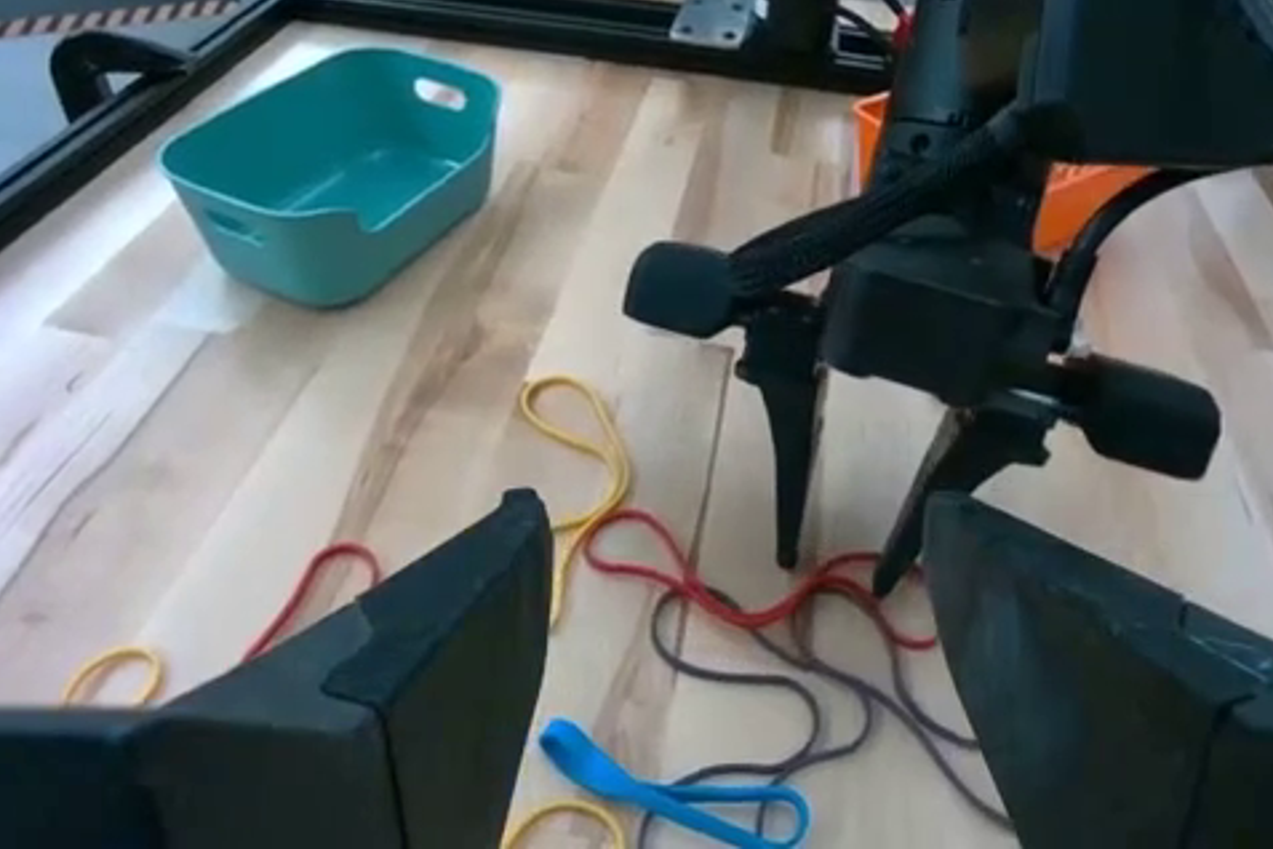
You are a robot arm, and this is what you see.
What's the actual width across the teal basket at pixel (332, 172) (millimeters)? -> Somewhere near 163 millimeters.
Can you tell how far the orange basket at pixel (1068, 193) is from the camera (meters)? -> Maybe 0.431 meters.
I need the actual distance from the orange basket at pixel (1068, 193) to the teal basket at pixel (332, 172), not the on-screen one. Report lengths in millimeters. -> That's roughly 389 millimeters.
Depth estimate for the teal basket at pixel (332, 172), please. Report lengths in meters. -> It's roughly 0.477 meters from the lens.
